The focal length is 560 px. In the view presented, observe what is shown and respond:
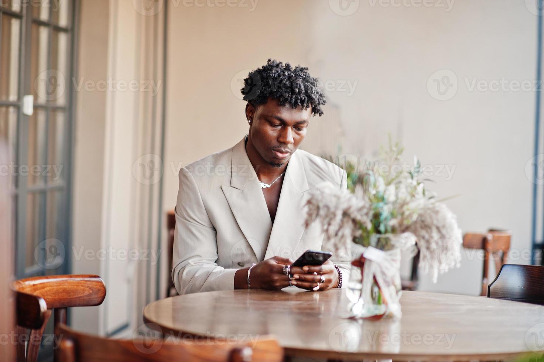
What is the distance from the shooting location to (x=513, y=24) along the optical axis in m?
4.69

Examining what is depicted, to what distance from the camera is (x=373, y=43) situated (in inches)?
192

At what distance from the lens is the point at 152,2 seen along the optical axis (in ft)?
15.2

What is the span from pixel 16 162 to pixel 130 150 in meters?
1.27

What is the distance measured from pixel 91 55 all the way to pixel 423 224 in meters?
2.92

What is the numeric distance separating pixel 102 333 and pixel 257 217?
88.4 inches

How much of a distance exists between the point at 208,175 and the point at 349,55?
3014mm

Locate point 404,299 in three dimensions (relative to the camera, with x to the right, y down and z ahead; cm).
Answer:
(44, 39, 186)

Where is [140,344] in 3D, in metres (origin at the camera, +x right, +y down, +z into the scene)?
(-0.25, 0.30, 1.05)

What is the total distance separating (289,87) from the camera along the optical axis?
2.12 metres

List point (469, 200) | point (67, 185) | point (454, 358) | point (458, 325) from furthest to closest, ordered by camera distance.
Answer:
1. point (469, 200)
2. point (67, 185)
3. point (458, 325)
4. point (454, 358)

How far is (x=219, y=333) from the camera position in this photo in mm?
1385

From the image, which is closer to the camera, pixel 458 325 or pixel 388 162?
pixel 458 325

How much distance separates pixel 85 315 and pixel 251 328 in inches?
105

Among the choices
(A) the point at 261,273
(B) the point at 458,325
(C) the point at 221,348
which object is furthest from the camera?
(A) the point at 261,273

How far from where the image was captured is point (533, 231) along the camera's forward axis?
4.68 m

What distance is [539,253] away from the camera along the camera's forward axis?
464 cm

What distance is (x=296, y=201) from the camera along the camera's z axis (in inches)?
87.3

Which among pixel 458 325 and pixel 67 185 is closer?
pixel 458 325

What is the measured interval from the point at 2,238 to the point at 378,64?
167 inches

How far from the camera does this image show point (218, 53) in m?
5.03

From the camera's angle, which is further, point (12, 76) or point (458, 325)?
point (12, 76)

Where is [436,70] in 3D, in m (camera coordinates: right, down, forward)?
(1.40, -0.94, 4.80)
